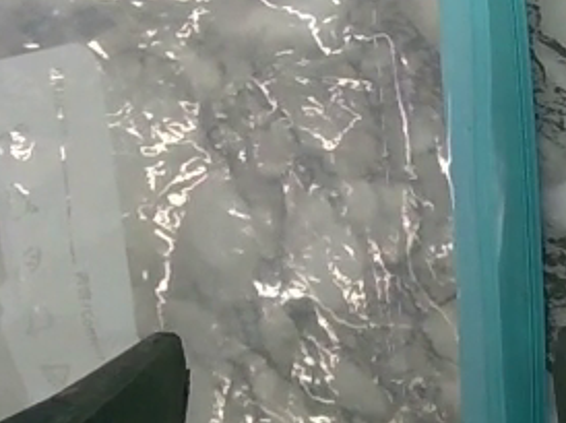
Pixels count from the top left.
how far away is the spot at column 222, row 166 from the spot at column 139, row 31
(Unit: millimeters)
approximately 68 millimeters
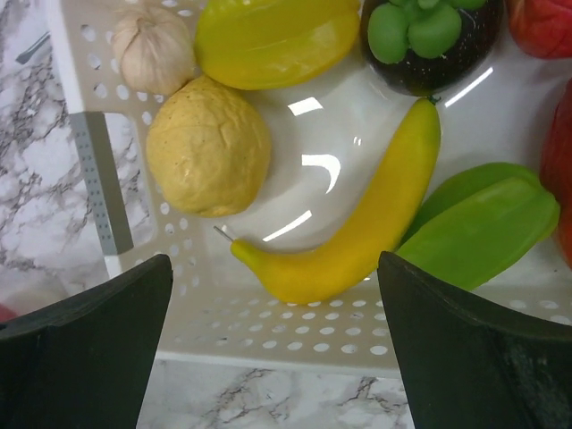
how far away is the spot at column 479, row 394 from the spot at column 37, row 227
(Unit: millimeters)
approximately 378 millimeters
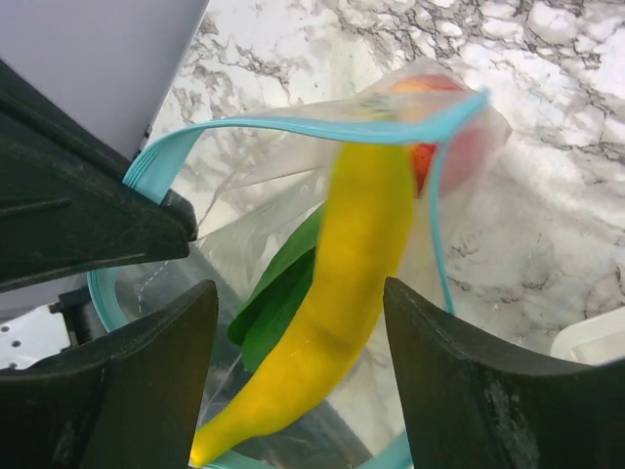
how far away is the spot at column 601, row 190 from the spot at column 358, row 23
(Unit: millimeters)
approximately 256 millimeters
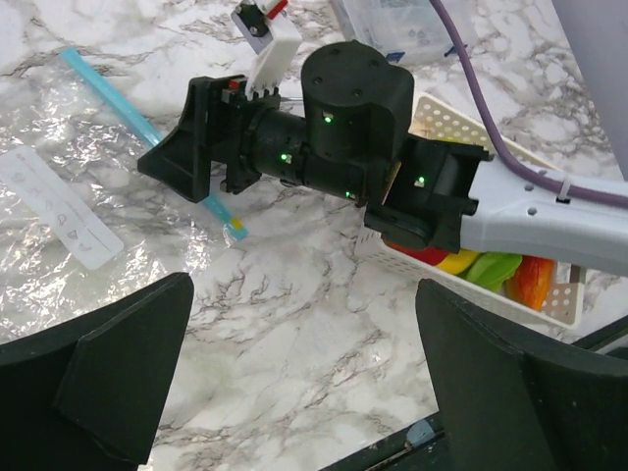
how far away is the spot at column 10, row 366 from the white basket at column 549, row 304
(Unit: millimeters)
approximately 574 millimeters
